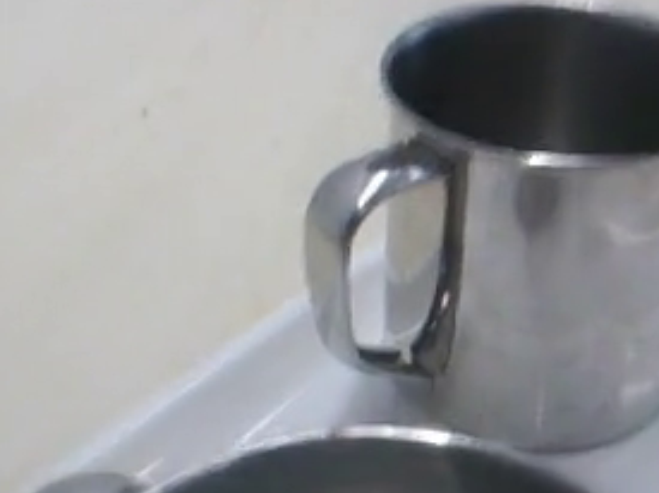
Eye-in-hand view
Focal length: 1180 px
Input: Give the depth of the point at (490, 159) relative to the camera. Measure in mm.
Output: 232 millimetres.
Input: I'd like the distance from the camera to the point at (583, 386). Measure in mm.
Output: 258 millimetres.
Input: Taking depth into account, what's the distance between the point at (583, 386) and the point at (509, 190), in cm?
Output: 5.3 centimetres.
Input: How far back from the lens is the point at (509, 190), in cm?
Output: 23.4 centimetres.
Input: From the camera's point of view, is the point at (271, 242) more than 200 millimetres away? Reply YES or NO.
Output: YES.
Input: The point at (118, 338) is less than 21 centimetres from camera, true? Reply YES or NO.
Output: NO.
